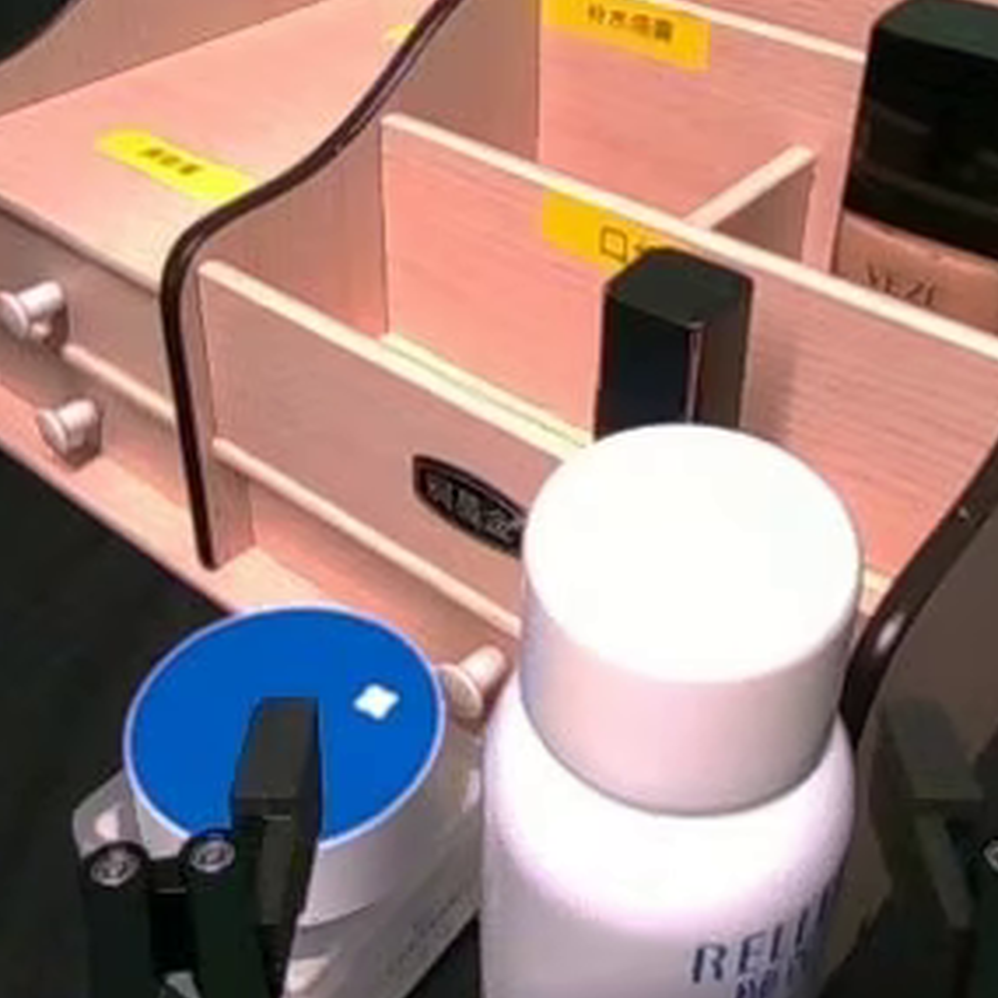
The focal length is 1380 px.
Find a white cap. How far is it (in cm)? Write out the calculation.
Pixel: (695, 558)
Opposite edges: (683, 811), (695, 430)
Apparent size = sqrt((695 - 683)^2 + (811 - 430)^2) = 381 px
True size: about 4.0 cm
Distance = focal length * true size / apparent size = 1380 * 4.0 / 381 = 14.5 cm
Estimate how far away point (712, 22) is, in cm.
32.1
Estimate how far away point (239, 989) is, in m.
0.123
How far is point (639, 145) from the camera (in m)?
0.351
